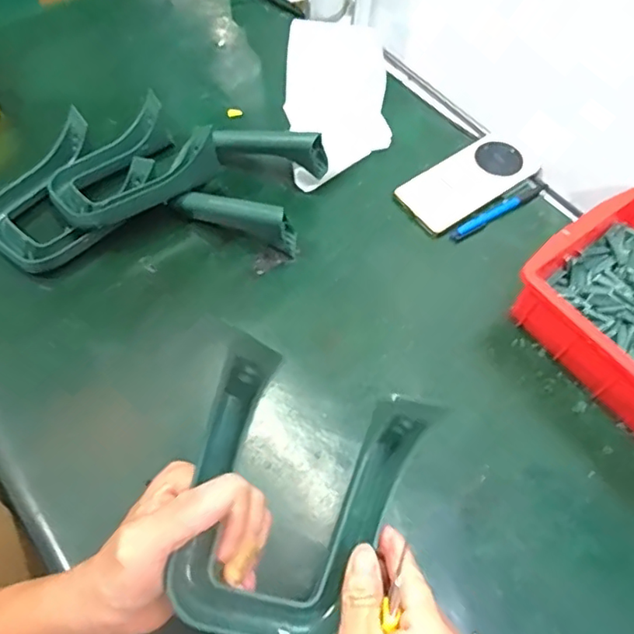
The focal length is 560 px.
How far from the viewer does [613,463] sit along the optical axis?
48.4 centimetres

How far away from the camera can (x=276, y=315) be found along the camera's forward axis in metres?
0.548

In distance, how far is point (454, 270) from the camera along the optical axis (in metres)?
0.583

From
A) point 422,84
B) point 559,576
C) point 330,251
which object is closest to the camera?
point 559,576

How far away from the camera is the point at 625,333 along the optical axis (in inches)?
20.75

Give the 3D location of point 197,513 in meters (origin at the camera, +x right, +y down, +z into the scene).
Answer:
(-0.061, 0.100, 0.283)

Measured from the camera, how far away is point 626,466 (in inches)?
19.08

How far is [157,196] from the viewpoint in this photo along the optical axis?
1.867 feet

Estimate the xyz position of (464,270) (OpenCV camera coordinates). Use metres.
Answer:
(0.155, -0.049, 0.583)

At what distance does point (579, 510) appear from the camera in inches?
18.28

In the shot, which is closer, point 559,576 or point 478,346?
point 559,576

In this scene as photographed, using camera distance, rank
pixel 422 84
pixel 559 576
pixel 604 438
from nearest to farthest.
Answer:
1. pixel 559 576
2. pixel 604 438
3. pixel 422 84

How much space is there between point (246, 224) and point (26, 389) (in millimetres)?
253

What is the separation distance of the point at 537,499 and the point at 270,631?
25.9 cm

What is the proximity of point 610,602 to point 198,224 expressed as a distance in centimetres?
50.9

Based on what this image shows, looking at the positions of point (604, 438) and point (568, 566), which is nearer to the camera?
point (568, 566)

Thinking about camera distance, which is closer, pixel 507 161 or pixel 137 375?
pixel 137 375

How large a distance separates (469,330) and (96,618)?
1.304 feet

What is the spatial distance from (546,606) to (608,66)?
0.596 m

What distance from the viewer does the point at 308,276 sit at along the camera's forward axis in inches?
22.57

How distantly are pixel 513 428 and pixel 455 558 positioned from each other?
0.126 meters

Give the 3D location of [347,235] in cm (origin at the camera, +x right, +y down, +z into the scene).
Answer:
(3.3, -8.8, 60.3)

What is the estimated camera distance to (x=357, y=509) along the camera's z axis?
1.125 ft
